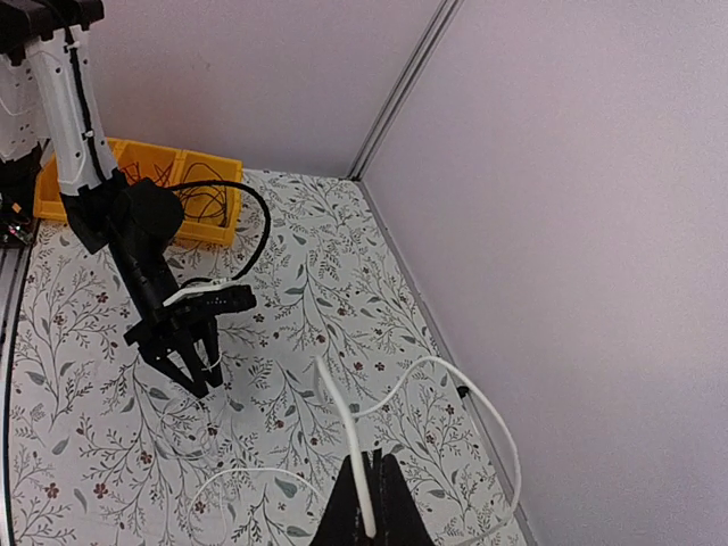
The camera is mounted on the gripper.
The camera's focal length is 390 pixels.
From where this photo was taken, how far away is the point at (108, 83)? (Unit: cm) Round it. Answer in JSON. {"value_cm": 60}
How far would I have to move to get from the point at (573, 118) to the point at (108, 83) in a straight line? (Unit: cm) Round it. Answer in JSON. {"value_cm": 85}
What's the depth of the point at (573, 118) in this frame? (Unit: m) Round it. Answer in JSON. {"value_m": 0.50}
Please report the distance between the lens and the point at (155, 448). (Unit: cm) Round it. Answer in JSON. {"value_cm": 39}
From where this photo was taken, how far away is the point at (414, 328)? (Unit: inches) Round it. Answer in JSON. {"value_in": 28}
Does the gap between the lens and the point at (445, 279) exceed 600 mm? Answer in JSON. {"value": true}
